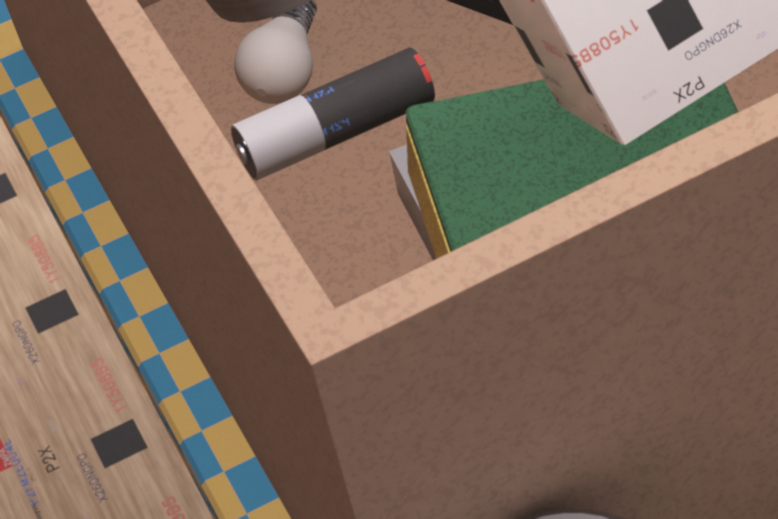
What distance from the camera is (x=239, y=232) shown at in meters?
0.548

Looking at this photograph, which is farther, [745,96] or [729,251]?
[745,96]

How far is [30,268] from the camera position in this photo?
193.7cm

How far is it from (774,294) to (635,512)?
9.2 cm

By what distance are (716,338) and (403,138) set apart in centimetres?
28.5

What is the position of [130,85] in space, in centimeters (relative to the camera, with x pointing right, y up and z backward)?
(-7.7, 5.2, -60.9)

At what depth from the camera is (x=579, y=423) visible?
59.4cm

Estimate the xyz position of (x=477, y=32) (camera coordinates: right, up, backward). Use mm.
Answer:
(39, 99, -891)

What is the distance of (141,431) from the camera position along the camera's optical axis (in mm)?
1797

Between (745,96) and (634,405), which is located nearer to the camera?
(634,405)

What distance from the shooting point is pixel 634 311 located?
568 millimetres

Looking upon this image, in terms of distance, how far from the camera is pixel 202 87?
894mm

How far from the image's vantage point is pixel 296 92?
2.843ft

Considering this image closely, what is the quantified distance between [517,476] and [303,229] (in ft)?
0.848

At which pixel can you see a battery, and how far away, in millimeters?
(332, 113), 700 millimeters

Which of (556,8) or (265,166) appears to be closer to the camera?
(556,8)

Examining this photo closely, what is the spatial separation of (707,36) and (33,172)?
361 mm

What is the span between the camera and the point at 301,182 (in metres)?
0.850
